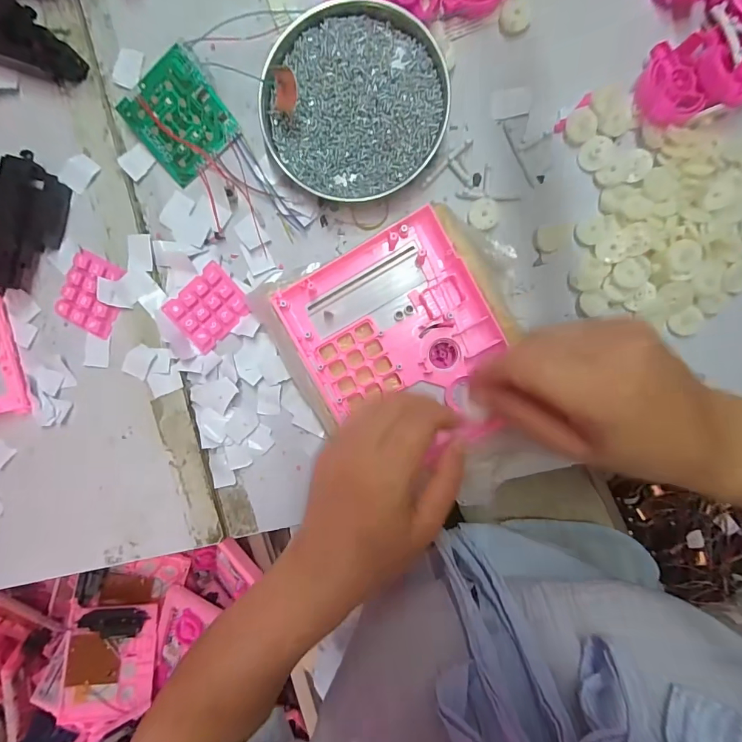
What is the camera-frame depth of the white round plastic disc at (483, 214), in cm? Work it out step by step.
Edges: (484, 196), (484, 231)
Actual size across the view: about 2.7 cm
Size in pixels = 231 - 196 = 35 px
Focal length: about 410 px
Distance = focal length * actual size / size in pixels = 410 * 2.7 / 35 = 31.6 cm
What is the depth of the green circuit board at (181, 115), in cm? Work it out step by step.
Edges: (146, 73), (218, 155)
Actual size across the view: about 8.6 cm
Size in pixels = sqrt((218 - 146)^2 + (155 - 73)^2) = 109 px
Distance = focal length * actual size / size in pixels = 410 * 8.6 / 109 = 32.3 cm
